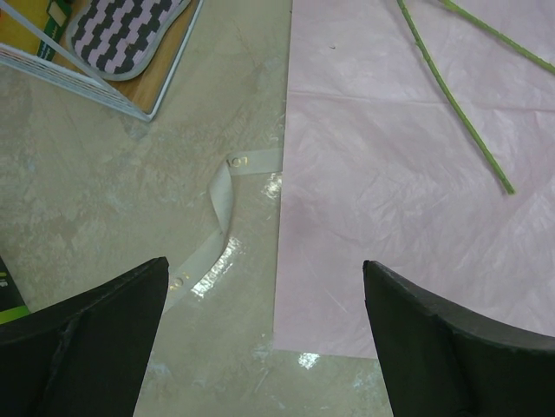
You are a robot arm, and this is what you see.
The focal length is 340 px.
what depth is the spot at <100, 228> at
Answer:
0.357 m
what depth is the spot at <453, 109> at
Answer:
0.354 m
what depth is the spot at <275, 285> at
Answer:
0.351 m
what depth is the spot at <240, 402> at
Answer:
0.347 m
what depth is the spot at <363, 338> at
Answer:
0.343 m
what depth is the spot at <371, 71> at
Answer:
0.358 m
